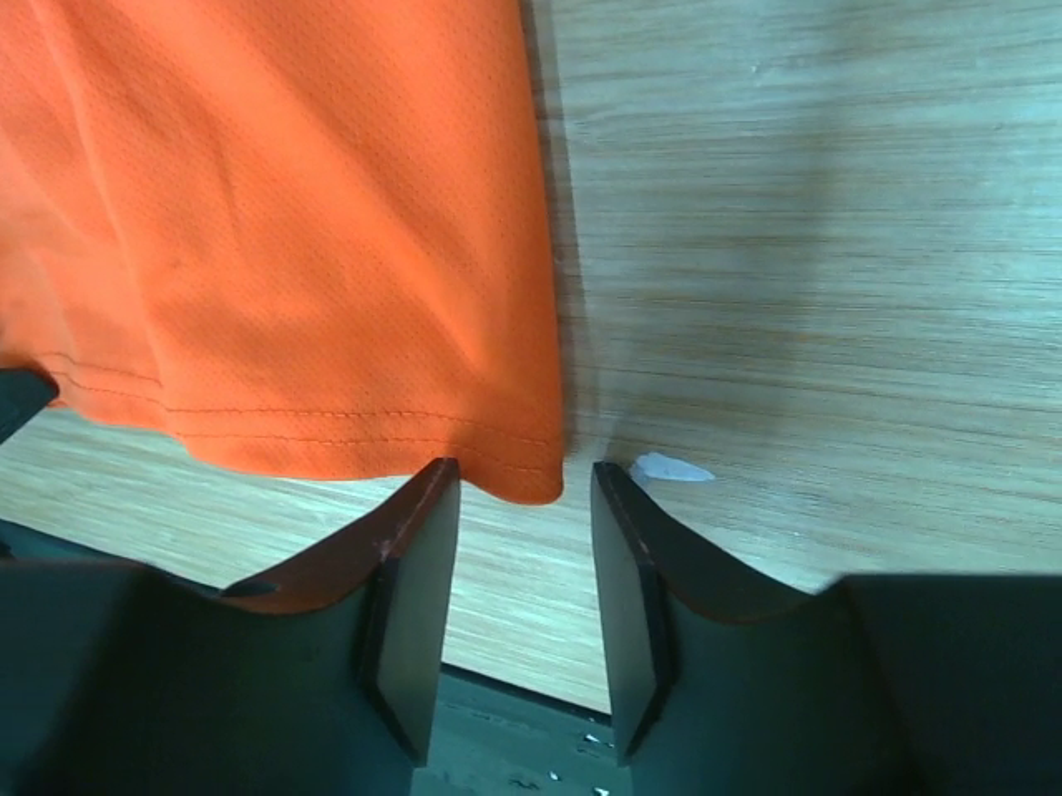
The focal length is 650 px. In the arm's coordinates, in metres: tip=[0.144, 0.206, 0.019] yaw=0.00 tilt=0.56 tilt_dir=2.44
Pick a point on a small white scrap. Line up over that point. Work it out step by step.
Small white scrap: pixel (672, 470)
Going straight down, the gripper lands at: (521, 475)
Offset right in the picture: about 0.032 m
Offset up in the picture: about 0.005 m
Picture right, in the arm's axes = (cos(yaw), sin(yaw)) = (cos(0.00), sin(0.00)) = (1.000, 0.000)
Picture up, in the arm's axes = (-sin(yaw), cos(yaw)) = (0.000, 1.000)
Move = offset right * picture right + offset up * picture up = 0.032 * (1.000, 0.000) + 0.005 * (0.000, 1.000) = (0.032, 0.005) m
Goal = tip + move = (0.144, 0.206) + (0.032, 0.005) = (0.176, 0.211) m
Length of the move = sqrt(0.032^2 + 0.005^2) = 0.032 m
Lined up to begin with (within 0.02 m)? 0.032 >= 0.02, so no
